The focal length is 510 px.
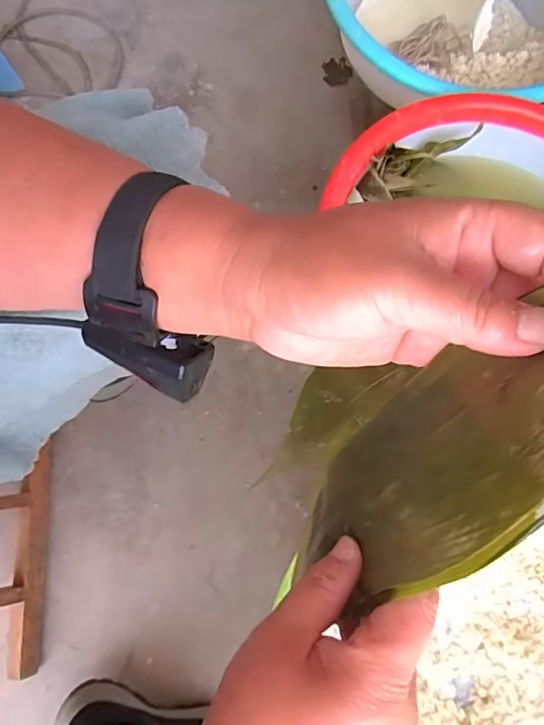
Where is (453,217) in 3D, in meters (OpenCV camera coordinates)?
(0.066, -0.053, 0.182)

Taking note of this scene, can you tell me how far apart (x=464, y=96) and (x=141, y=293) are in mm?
475

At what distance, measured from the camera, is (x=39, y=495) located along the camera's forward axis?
0.76m

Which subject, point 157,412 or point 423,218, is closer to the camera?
point 423,218

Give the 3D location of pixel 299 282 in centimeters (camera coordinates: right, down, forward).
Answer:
(1.0, -2.9, 18.3)

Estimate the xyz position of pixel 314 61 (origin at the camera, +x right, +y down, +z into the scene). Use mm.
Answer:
(84, -591, 955)

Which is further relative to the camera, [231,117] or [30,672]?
[231,117]

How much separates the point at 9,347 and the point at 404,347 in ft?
0.80

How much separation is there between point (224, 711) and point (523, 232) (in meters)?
0.23

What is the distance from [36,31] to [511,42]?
92.5cm

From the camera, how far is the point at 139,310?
23.8 centimetres

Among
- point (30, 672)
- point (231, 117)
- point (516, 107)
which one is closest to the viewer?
point (516, 107)

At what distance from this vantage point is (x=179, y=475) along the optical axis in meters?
0.79

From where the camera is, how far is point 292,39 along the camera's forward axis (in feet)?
3.14

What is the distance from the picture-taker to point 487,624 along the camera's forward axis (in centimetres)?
51.1

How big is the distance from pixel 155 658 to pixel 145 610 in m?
0.06

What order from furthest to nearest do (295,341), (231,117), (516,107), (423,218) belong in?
(231,117) → (516,107) → (295,341) → (423,218)

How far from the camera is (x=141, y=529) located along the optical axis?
77.0 centimetres

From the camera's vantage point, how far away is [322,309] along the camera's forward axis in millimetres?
181

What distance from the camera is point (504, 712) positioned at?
486 millimetres

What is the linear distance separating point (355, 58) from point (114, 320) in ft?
1.68

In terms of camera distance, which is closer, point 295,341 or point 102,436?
point 295,341

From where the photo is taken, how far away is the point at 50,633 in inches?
29.11
